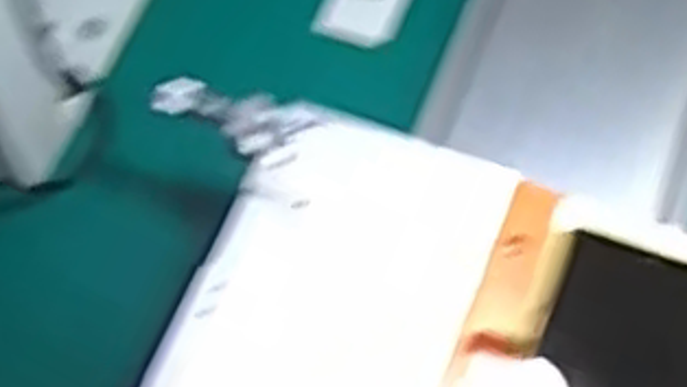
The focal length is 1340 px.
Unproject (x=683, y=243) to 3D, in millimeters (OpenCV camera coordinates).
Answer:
(138, 20, 539)

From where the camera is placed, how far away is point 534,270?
1.744 feet

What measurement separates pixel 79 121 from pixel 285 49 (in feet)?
0.38

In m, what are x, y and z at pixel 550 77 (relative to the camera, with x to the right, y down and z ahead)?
(0.100, -0.056, 0.642)

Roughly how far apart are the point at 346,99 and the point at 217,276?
19.5 centimetres

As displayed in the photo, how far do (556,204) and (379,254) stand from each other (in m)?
0.08

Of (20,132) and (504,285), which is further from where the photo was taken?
(20,132)

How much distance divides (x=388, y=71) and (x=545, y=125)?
0.13m

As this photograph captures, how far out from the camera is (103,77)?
28.20 inches

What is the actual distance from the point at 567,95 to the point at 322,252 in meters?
0.15

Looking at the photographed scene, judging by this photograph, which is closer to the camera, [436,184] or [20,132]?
[436,184]

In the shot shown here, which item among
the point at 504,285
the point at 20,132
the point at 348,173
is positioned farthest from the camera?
the point at 20,132

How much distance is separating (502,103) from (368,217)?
0.10 m

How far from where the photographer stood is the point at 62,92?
0.71 metres

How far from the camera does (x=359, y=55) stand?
2.390ft

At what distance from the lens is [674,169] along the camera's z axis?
62.2 cm

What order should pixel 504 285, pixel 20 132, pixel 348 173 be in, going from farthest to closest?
pixel 20 132 > pixel 348 173 > pixel 504 285

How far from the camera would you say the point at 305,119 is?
23.39 inches

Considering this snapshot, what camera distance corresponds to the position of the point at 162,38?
723mm

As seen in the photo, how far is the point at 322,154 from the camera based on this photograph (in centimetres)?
58.8

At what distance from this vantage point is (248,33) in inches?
28.60

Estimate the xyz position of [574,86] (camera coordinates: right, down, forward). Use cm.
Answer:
(11.1, -5.1, 63.8)

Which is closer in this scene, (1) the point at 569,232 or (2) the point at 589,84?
(1) the point at 569,232
